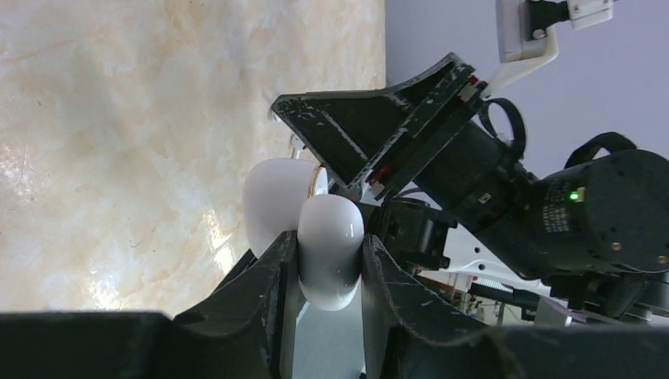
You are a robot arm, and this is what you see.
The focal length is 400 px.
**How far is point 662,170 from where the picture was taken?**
About 18.3 cm.

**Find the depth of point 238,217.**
Estimated at 35.2 cm.

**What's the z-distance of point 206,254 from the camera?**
32.2 cm, roughly.

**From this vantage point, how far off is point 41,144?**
Somewhere near 19.1 cm.

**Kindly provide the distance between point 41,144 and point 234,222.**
Just about 17.6 cm.

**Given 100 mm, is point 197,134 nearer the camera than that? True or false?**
false

